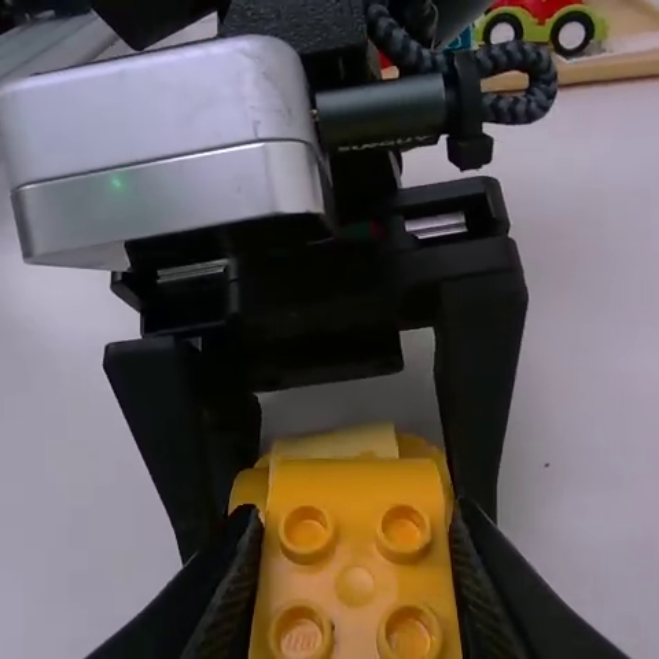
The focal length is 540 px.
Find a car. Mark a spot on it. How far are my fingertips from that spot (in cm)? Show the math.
Where the fingertips would meet: at (358, 533), depth ≈ 9.5 cm
Car: at (570, 26), depth ≈ 37.6 cm
Ahead = object depth - fingertip depth = 37.6 - 9.5 = 28.1 cm
Right of the fingertips ≈ 15.2 cm
Down from the fingertips ≈ -25.3 cm
Total distance = √(ahead² + right² + down²) = √(28.1² + 15.2² + (-25.3)²) = 40.8 cm
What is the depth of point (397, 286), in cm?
12.0
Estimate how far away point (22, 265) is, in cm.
29.2
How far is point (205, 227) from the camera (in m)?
0.07
